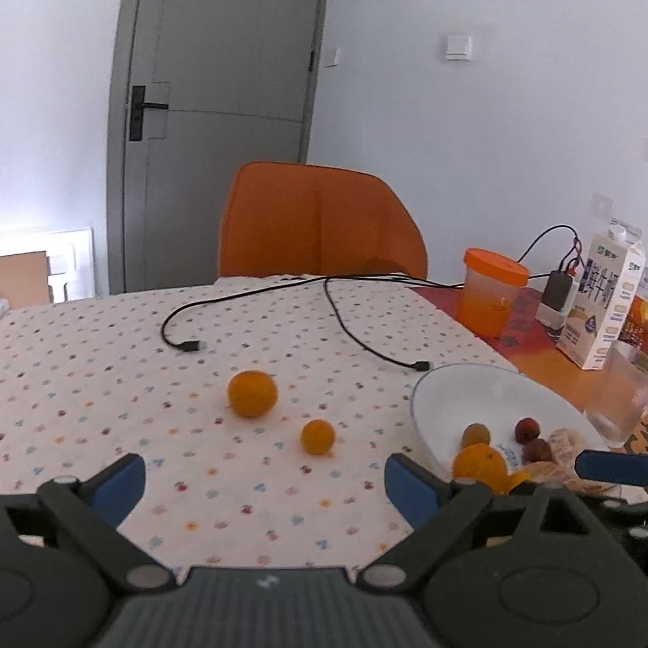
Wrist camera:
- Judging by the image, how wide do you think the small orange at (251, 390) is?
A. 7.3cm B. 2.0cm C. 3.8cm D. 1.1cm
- C
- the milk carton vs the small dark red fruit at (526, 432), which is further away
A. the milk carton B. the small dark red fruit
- A
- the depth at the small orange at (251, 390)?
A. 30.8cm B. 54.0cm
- A
